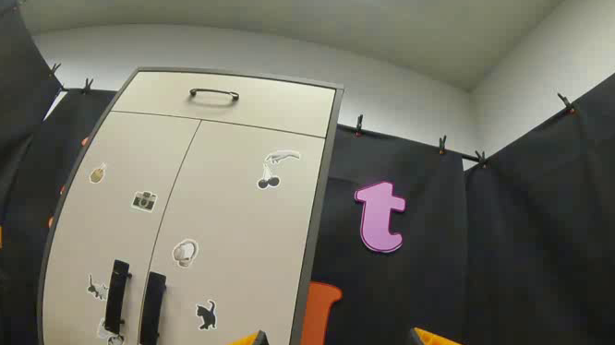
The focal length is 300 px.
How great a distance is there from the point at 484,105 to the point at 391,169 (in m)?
1.545

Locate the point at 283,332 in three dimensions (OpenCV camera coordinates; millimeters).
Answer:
(-45, 279, 398)

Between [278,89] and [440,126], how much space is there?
1.763 meters

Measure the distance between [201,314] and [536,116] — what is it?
77.54 inches

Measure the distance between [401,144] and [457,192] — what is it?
0.344 m

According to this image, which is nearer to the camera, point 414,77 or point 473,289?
point 473,289

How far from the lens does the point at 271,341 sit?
38.9 centimetres

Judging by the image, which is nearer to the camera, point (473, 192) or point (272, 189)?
point (272, 189)

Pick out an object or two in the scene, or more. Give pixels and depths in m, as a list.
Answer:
- cabinet (188, 255): 0.458 m

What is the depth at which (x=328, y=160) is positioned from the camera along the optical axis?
571mm

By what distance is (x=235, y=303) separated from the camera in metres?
0.420

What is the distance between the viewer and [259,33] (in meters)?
2.341

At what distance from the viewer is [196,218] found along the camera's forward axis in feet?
1.623

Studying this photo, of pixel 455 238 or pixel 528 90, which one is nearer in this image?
pixel 455 238

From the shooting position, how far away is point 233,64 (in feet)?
6.789

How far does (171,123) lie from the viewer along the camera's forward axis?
615mm

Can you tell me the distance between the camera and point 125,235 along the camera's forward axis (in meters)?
0.468

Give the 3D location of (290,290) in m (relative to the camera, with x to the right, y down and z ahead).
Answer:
(-0.031, 0.210, 0.436)
